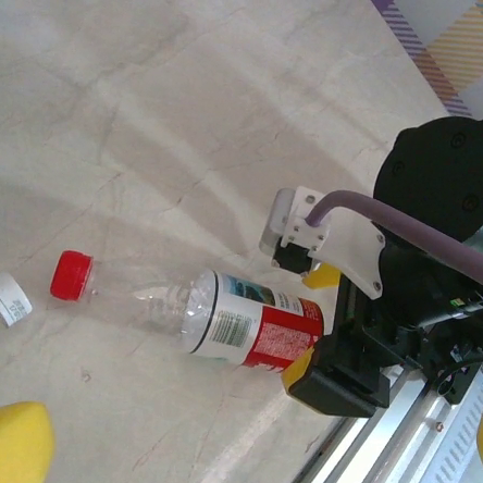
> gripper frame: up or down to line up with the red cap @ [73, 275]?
down
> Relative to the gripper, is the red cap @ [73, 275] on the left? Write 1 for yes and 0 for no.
1
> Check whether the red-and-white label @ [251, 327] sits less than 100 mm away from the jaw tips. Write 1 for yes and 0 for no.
0
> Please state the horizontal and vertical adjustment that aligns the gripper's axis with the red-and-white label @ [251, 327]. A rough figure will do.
left 1 cm / down 10 cm
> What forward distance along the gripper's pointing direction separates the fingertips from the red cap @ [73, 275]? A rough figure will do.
17 cm
